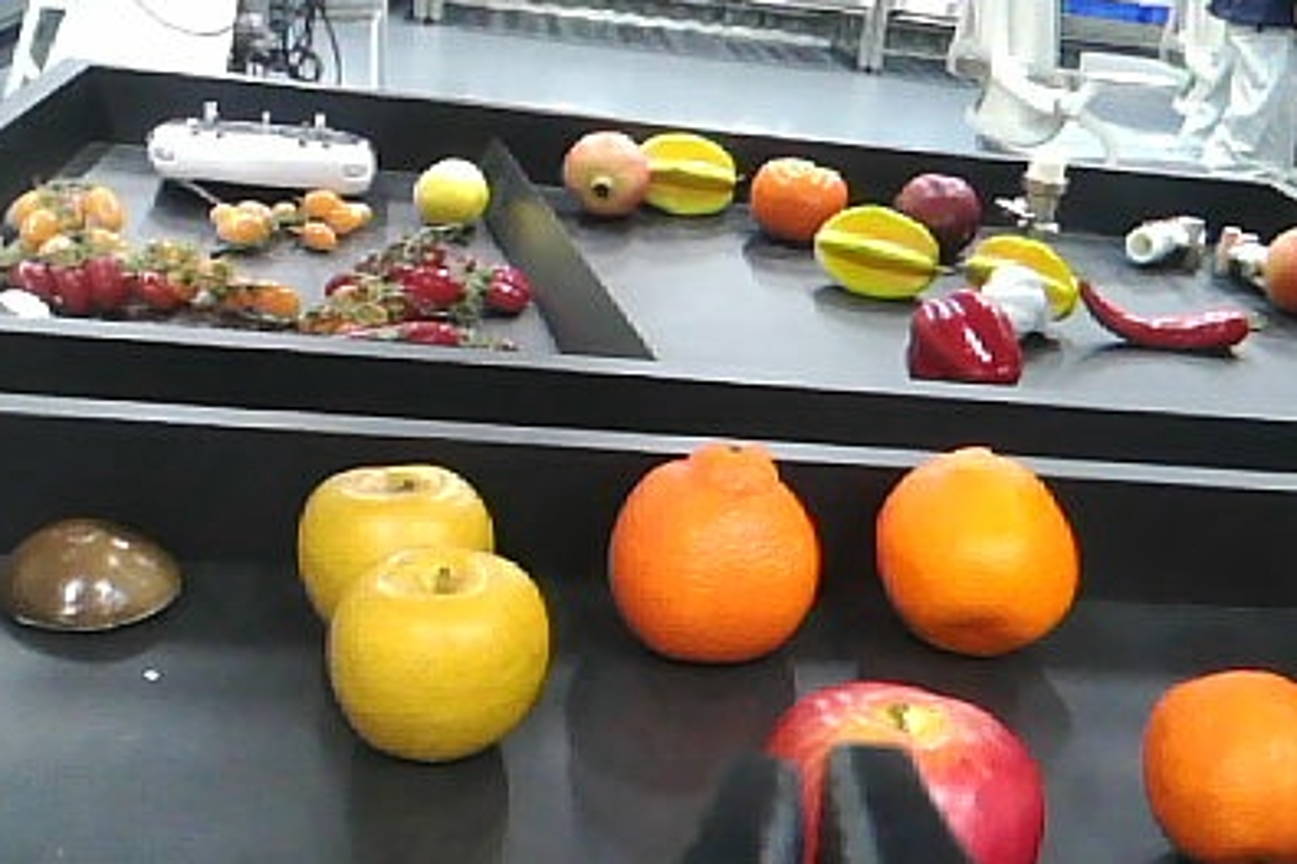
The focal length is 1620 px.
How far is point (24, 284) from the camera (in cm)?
100.6
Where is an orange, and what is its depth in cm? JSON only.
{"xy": [976, 546], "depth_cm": 73.0}
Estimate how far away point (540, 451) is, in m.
0.761
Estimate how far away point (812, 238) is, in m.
1.451
